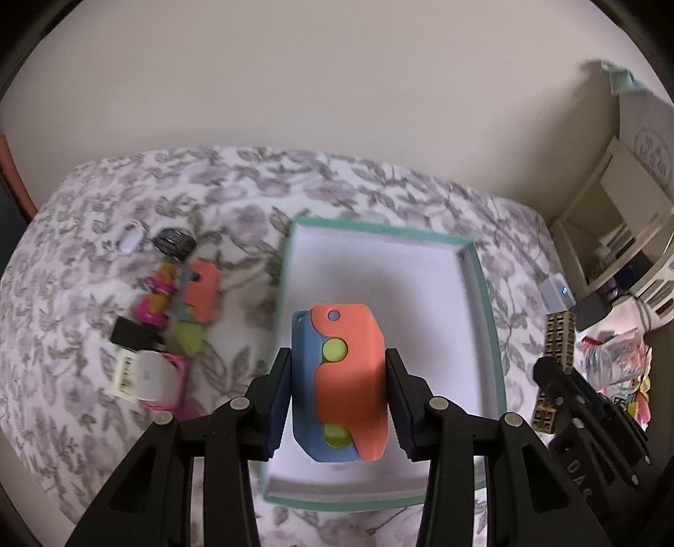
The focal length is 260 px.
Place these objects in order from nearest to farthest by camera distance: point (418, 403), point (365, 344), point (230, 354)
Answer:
point (418, 403), point (365, 344), point (230, 354)

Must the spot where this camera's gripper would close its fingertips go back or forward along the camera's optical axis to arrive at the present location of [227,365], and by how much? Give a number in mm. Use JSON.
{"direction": "forward", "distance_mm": 99}

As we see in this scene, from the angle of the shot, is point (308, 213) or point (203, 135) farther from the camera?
point (203, 135)

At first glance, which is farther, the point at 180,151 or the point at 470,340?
the point at 180,151

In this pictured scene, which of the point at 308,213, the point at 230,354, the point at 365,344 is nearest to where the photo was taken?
the point at 365,344

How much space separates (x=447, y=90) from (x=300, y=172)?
28.7 cm

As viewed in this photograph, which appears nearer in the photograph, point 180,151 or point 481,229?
point 481,229

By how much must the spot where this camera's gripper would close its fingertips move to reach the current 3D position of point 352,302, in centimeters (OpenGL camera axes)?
(1.7, 2.1, -14.3)

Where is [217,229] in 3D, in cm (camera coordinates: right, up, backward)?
(-15.5, 7.8, -30.8)

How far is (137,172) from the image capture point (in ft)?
1.219

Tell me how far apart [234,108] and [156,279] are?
34.9 centimetres

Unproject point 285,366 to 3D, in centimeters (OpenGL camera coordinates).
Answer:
(-2.1, -3.2, -10.2)

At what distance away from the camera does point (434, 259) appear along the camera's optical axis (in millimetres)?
315

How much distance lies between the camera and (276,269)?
0.288m

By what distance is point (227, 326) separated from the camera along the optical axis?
9.80 inches

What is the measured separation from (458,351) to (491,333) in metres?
0.044

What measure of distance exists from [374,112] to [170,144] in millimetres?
442

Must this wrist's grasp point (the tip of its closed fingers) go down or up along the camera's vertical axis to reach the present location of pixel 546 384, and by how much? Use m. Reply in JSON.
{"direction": "down", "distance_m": 0.023}

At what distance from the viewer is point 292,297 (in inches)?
10.59

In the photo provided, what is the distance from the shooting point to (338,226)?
0.980 ft

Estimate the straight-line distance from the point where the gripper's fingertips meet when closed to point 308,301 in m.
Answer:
0.142

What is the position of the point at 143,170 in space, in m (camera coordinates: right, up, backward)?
(-0.390, 0.242, -0.375)

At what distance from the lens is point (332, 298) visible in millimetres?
274

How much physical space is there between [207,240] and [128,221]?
175 millimetres

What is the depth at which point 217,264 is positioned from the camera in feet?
0.930

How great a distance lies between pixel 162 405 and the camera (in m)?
0.174

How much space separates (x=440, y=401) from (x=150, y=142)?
69.8 centimetres
